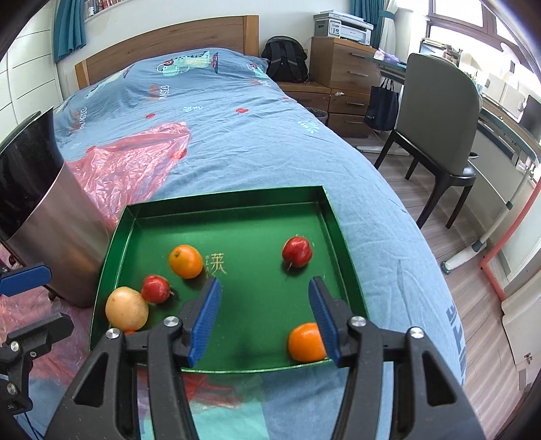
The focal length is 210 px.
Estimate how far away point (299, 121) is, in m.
0.542
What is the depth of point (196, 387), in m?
0.148
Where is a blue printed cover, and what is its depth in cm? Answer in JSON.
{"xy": [236, 135], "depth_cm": 45.6}
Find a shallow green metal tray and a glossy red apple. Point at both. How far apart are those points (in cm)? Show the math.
Shallow green metal tray: pixel (338, 238), depth ≈ 23.6 cm
Glossy red apple: pixel (297, 251), depth ≈ 22.1 cm
Gap in the image plane ≈ 5.5 cm
Depth gap = 23.6 - 22.1 = 1.5 cm
Total distance = sqrt(gap in the image plane^2 + depth gap^2) = sqrt(5.5^2 + 1.5^2) = 5.7 cm
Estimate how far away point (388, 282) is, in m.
0.209
